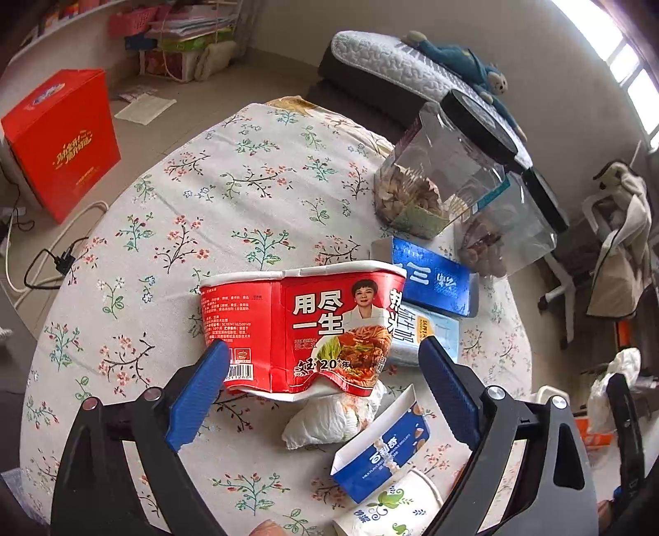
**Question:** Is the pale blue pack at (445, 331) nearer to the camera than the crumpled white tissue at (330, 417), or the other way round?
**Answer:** the crumpled white tissue

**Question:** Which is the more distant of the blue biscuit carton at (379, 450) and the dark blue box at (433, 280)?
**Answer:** the dark blue box

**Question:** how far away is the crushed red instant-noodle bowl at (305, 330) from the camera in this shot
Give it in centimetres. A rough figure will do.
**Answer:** about 15 centimetres

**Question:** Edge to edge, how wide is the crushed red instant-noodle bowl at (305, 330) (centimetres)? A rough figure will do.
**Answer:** about 8 centimetres

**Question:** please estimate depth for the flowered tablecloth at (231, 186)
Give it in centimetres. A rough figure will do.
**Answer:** about 24 centimetres

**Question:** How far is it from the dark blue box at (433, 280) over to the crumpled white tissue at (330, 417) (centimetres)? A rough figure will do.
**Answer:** about 15 centimetres

